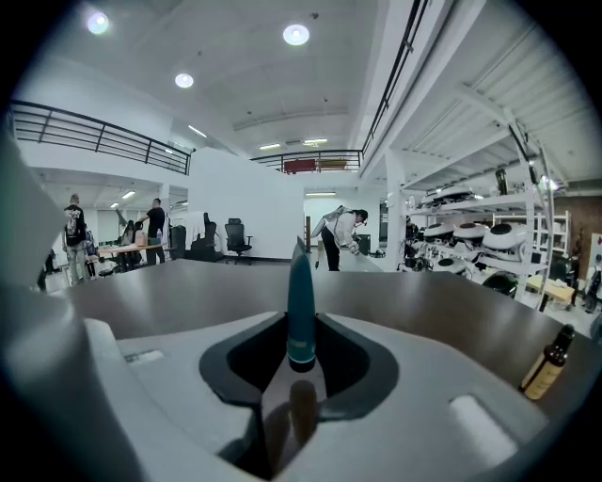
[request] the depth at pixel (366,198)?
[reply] Somewhere near 5.234 meters.
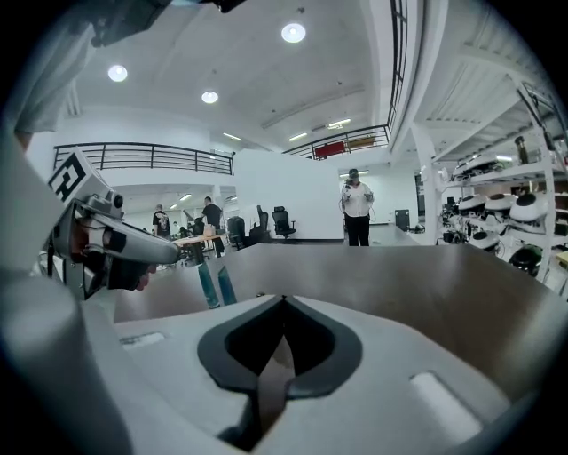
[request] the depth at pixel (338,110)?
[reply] Somewhere near 5.021 meters.
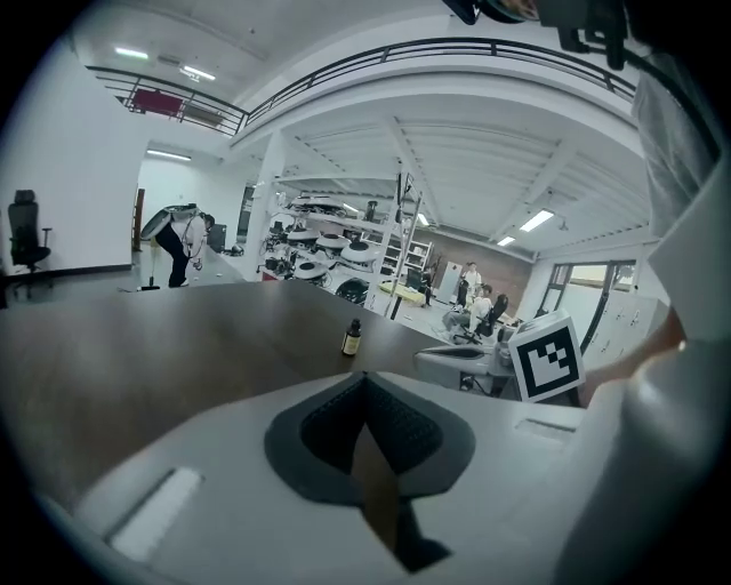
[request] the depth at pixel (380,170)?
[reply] Somewhere near 3.178 meters.
